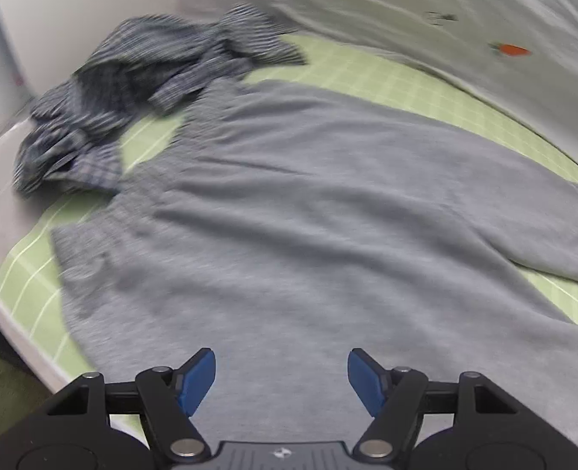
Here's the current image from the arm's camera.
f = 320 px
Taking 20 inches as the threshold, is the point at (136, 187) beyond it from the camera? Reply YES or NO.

NO

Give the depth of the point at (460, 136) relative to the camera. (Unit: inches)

14.4 inches

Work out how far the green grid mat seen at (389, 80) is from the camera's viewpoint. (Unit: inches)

17.7 inches

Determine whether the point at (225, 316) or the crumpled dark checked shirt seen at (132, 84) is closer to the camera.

The point at (225, 316)

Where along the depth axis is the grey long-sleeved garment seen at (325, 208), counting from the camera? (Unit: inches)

10.0 inches

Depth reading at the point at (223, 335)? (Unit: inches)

8.0 inches

